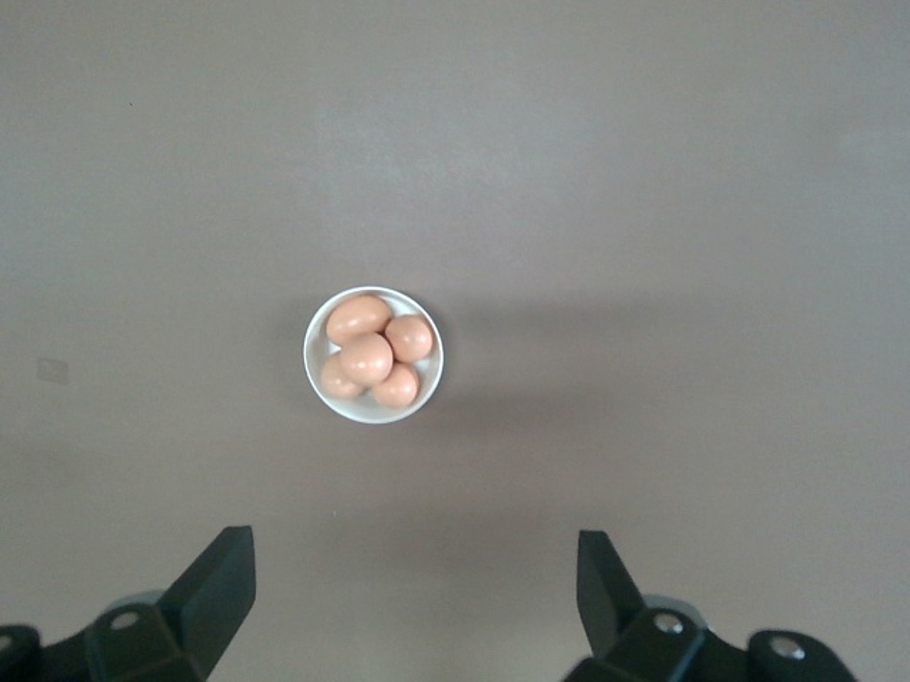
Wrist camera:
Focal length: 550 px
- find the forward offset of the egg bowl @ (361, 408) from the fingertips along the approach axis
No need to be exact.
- 0.32 m.
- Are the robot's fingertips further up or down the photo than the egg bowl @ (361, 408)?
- Down.
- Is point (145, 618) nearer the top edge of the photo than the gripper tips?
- No.
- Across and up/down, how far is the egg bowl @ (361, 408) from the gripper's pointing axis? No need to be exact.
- Left: 0.07 m; down: 0.04 m.
